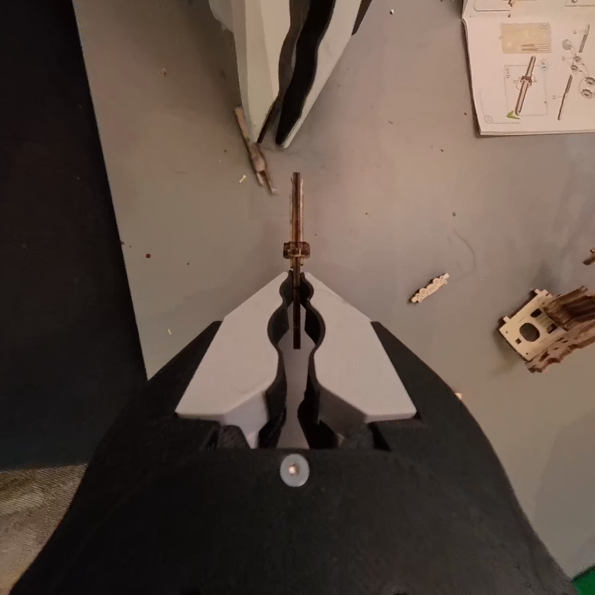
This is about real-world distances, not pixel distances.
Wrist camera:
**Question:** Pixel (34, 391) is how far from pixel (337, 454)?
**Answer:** I'd say 7.7 in.

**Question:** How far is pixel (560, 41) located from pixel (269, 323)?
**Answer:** Around 12.1 in, point to point.

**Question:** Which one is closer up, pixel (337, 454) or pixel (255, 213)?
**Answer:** Pixel (337, 454) is closest.

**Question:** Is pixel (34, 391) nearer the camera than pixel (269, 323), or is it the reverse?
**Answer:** It's pixel (269, 323).

